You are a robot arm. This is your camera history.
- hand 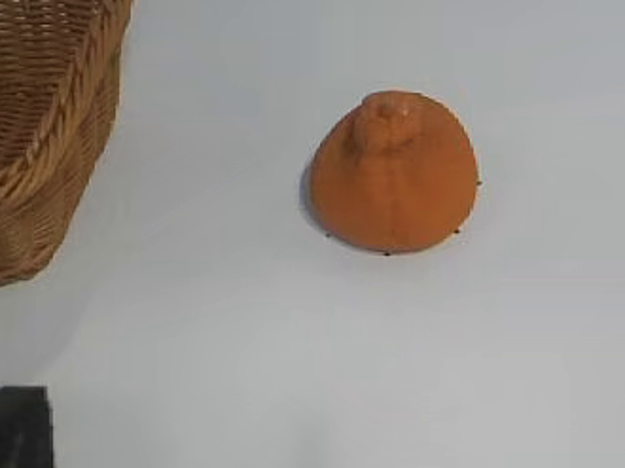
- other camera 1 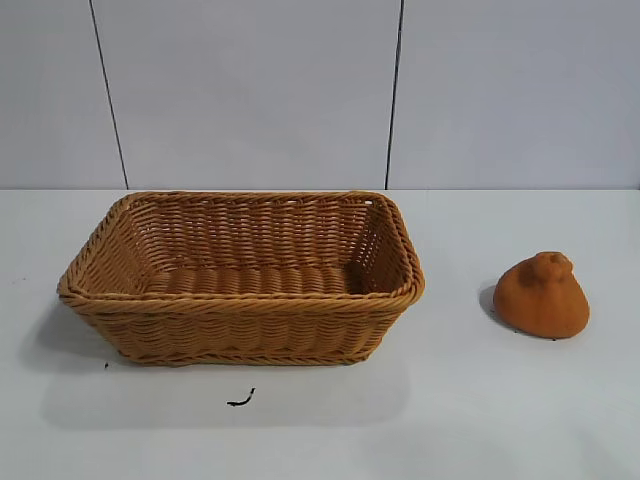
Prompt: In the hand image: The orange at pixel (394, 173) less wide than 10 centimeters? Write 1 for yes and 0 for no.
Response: 1

